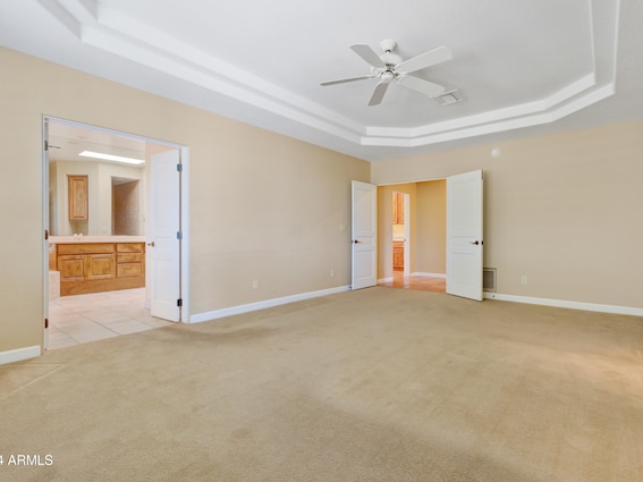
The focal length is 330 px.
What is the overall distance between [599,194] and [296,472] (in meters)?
5.52

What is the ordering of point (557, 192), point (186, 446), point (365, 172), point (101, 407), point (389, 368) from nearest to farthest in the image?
point (186, 446), point (101, 407), point (389, 368), point (557, 192), point (365, 172)

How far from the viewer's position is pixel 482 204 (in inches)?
213

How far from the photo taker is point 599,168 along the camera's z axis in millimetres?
4666

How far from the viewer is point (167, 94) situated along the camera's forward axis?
3922 mm

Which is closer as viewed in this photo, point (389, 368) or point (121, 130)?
point (389, 368)

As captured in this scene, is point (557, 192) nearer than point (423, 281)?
Yes

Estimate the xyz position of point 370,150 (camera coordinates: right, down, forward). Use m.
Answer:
(0.96, -1.75, 6.32)

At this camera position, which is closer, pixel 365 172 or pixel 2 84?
pixel 2 84

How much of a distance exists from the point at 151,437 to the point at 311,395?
97 cm

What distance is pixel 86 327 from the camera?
415cm

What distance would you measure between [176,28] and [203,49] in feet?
1.14

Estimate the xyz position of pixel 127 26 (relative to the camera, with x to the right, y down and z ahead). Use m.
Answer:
(-1.73, -1.92, 3.04)

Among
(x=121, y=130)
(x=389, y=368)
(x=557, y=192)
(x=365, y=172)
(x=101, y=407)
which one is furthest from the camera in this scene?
(x=365, y=172)

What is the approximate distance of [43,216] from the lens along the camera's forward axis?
319cm

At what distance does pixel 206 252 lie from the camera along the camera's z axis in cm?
442

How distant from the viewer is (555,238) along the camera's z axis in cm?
503

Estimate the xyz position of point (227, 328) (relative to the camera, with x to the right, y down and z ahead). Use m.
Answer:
(-1.12, 1.05, 4.02)

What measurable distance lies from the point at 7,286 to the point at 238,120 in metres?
3.16

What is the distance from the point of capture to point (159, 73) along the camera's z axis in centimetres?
340

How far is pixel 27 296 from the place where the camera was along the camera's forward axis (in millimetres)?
3113

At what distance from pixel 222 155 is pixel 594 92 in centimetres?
477

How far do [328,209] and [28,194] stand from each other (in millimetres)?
4227
